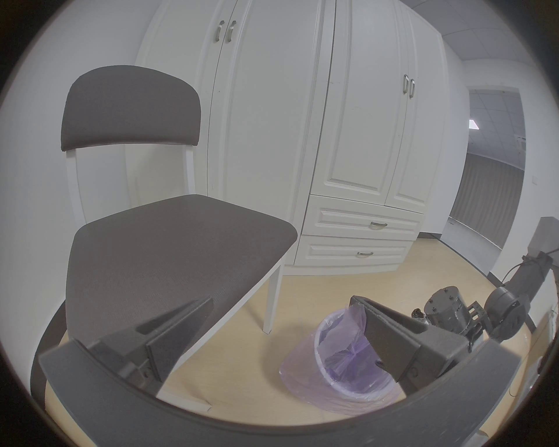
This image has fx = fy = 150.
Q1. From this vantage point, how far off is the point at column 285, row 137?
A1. ~0.490 m.

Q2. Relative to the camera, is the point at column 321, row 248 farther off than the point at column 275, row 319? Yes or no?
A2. Yes.

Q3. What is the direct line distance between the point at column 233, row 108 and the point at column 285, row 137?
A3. ~0.210 m.

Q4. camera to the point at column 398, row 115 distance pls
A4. ~0.466 m.

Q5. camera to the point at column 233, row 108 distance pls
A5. ~0.425 m.

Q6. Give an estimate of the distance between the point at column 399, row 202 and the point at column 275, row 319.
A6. ~0.810 m.

